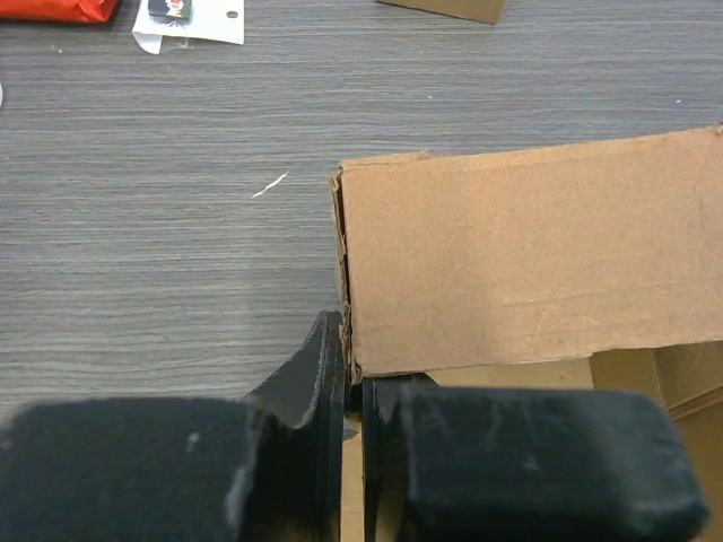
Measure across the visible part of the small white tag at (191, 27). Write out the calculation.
Real size ~ 6.7 cm
Endpoints: (133, 27), (243, 27)
Apparent size = 243 - 133 = 110 px
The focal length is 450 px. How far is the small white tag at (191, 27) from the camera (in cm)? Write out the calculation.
Distance from the camera = focal length * real size / apparent size = 450 * 6.7 / 110 = 27.4 cm
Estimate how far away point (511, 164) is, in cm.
10.8
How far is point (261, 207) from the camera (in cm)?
24.5
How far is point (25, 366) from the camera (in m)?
0.21
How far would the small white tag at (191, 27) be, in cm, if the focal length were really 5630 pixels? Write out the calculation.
Distance from the camera = focal length * real size / apparent size = 5630 * 6.7 / 110 = 342.9 cm
